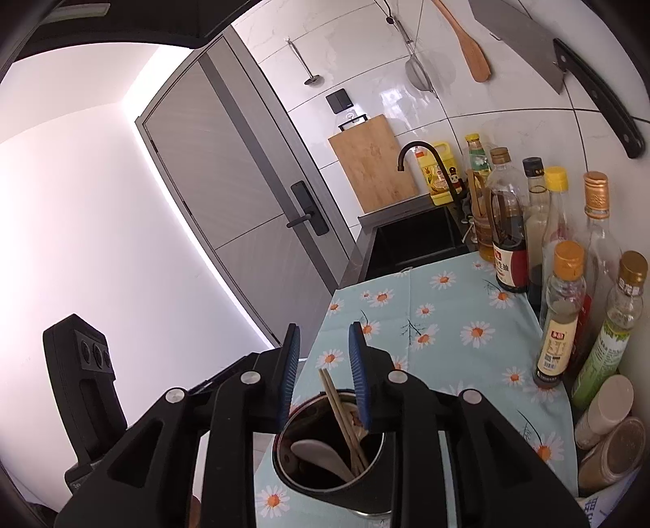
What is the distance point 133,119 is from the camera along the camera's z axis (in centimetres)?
109.8

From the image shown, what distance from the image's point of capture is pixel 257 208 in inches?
49.46

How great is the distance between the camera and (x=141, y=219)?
117.9cm

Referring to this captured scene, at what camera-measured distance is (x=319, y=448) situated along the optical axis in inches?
7.36

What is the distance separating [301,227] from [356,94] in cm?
69.3

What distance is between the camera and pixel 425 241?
97.2 centimetres

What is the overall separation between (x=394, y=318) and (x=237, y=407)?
1.569 feet

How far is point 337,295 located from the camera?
703 mm

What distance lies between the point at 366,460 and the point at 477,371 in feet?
0.723

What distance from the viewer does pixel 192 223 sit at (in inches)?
55.81

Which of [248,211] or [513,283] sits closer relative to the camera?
[513,283]

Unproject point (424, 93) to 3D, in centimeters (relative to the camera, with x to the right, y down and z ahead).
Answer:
(39.6, -68.3, 73.0)

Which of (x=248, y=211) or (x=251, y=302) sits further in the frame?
(x=251, y=302)

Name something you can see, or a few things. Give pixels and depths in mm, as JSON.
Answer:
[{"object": "chopsticks", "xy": [341, 410], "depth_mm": 201}, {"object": "spoon", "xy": [321, 451], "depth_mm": 186}]

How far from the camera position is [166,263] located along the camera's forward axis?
128.9 cm

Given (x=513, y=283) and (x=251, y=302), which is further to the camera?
(x=251, y=302)

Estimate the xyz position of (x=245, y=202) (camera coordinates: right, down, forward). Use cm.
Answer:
(-41.1, -35.6, 125.3)

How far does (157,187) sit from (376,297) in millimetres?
1516
